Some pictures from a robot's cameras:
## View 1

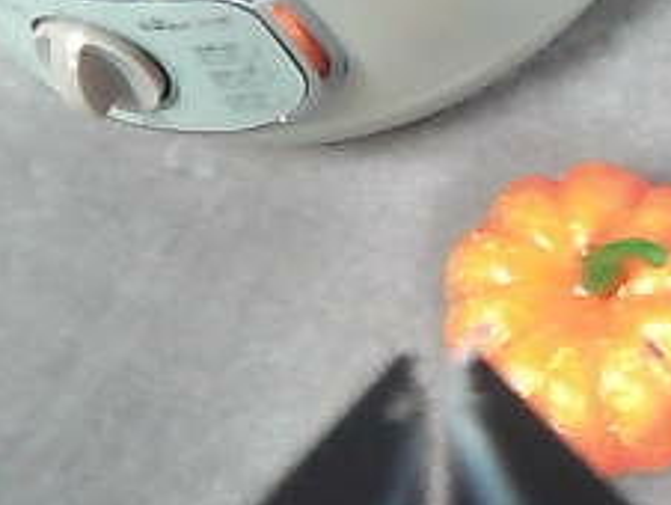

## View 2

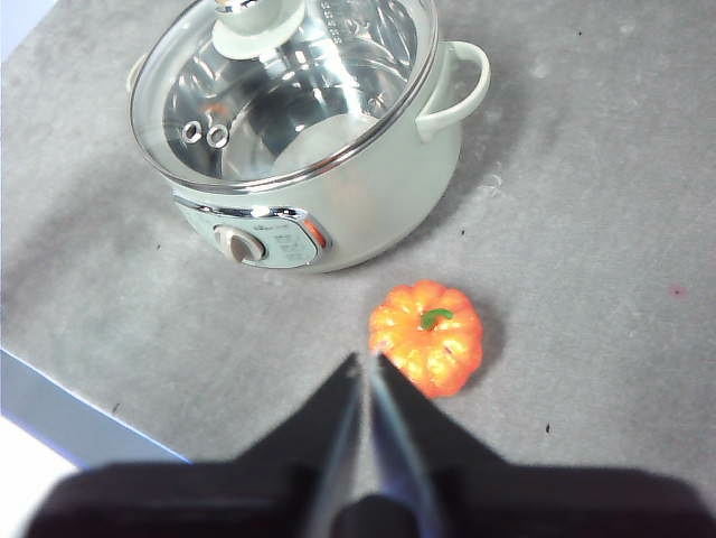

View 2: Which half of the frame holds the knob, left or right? left
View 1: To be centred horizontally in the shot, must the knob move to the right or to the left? right
